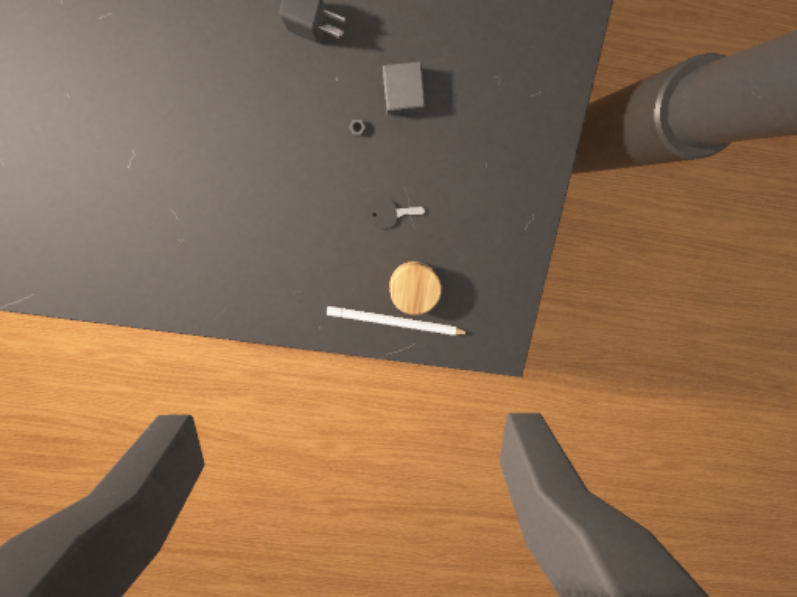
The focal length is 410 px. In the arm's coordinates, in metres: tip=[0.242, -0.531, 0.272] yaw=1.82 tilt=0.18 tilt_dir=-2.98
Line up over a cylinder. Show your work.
Cylinder: at (414, 288)
Spot straight below the gripper: (373, 264)
Offset right in the picture ≈ 0.040 m
Offset up in the picture ≈ -0.018 m
Picture right, in the arm's axes = (cos(yaw), sin(yaw)) = (cos(1.82), sin(1.82)) = (-0.247, 0.969)
Picture up, in the arm's axes = (-sin(yaw), cos(yaw)) = (-0.969, -0.247)
Move = offset right × picture right + offset up × picture up = 0.040 × (-0.247, 0.969) + (-0.018) × (-0.969, -0.247) = (0.008, 0.043) m
Goal = tip + move = (0.242, -0.531) + (0.008, 0.043) = (0.250, -0.488) m
Length of the move = √(0.008² + 0.043²) = 0.044 m
Lined up before moving (within 0.02 m)? 0.044 ≥ 0.02, so no
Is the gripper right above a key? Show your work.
Key: at (388, 213)
Spot straight below the gripper: (373, 264)
Offset right in the picture ≈ 0.015 m
Offset up in the picture ≈ 0.051 m
Picture right, in the arm's axes = (cos(yaw), sin(yaw)) = (cos(1.82), sin(1.82)) = (-0.247, 0.969)
Picture up, in the arm's axes = (-sin(yaw), cos(yaw)) = (-0.969, -0.247)
Move = offset right × picture right + offset up × picture up = 0.015 × (-0.247, 0.969) + 0.051 × (-0.969, -0.247) = (-0.053, 0.002) m
Goal = tip + move = (0.242, -0.531) + (-0.053, 0.002) = (0.189, -0.529) m
Length of the move = √((-0.053)² + 0.002²) = 0.053 m
Lined up (within 0.02 m)? 0.053 ≥ 0.02, so no
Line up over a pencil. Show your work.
Pencil: at (394, 321)
Spot straight below the gripper: (373, 264)
Offset right in the picture ≈ 0.022 m
Offset up in the picture ≈ -0.057 m
Picture right, in the arm's axes = (cos(yaw), sin(yaw)) = (cos(1.82), sin(1.82)) = (-0.247, 0.969)
Picture up, in the arm's axes = (-sin(yaw), cos(yaw)) = (-0.969, -0.247)
Move = offset right × picture right + offset up × picture up = 0.022 × (-0.247, 0.969) + (-0.057) × (-0.969, -0.247) = (0.050, 0.035) m
Goal = tip + move = (0.242, -0.531) + (0.050, 0.035) = (0.292, -0.496) m
Length of the move = √(0.050² + 0.035²) = 0.061 m
Lined up before moving (within 0.02 m)? 0.061 ≥ 0.02, so no
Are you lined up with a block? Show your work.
Block: at (403, 87)
Spot straight below the gripper: (373, 264)
Offset right in the picture ≈ 0.028 m
Offset up in the picture ≈ 0.159 m
Picture right, in the arm's axes = (cos(yaw), sin(yaw)) = (cos(1.82), sin(1.82)) = (-0.247, 0.969)
Picture up, in the arm's axes = (-sin(yaw), cos(yaw)) = (-0.969, -0.247)
Move = offset right × picture right + offset up × picture up = 0.028 × (-0.247, 0.969) + 0.159 × (-0.969, -0.247) = (-0.161, -0.012) m
Goal = tip + move = (0.242, -0.531) + (-0.161, -0.012) = (0.081, -0.543) m
Length of the move = √((-0.161)² + (-0.012)²) = 0.161 m
Lined up (within 0.02 m)? 0.161 ≥ 0.02, so no
